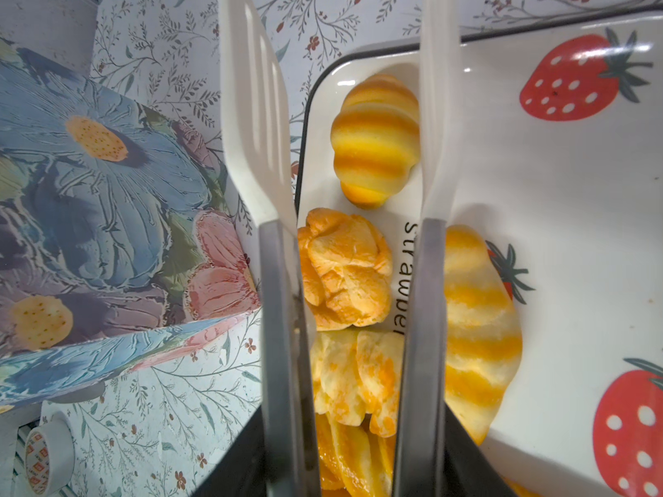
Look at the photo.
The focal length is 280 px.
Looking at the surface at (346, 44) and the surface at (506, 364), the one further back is the surface at (346, 44).
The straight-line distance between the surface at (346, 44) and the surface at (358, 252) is one hundred eighty-seven millimetres.
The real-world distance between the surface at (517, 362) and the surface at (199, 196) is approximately two hundred ninety-three millimetres.
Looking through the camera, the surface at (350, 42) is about two hundred forty-five millimetres away.
